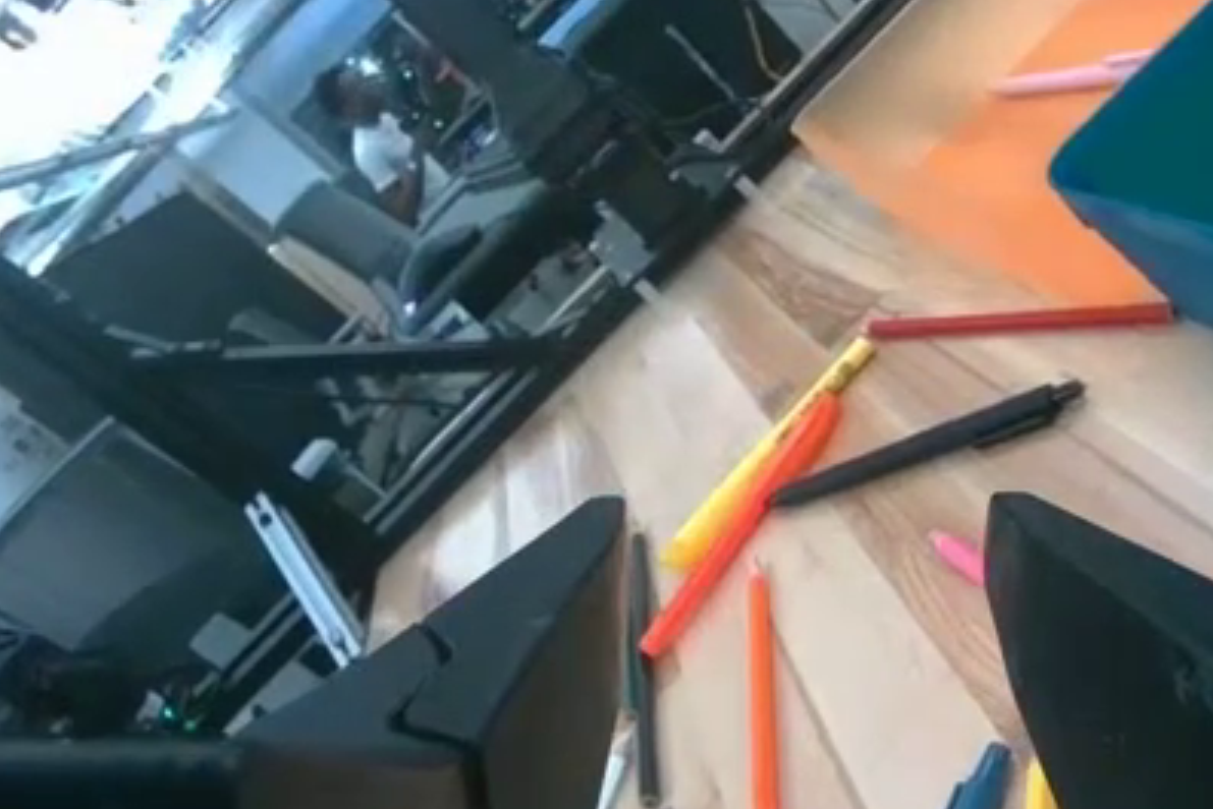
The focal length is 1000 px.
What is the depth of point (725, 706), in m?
0.36
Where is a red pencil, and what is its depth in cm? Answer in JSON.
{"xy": [1119, 312], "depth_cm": 34.8}
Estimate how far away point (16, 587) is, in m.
1.70
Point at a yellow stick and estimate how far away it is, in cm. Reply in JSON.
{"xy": [704, 523], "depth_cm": 44.9}
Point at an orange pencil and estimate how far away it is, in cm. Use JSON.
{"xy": [808, 435], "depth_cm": 44.0}
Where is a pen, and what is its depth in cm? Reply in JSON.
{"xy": [1025, 413], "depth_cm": 34.5}
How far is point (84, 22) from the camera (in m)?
3.43
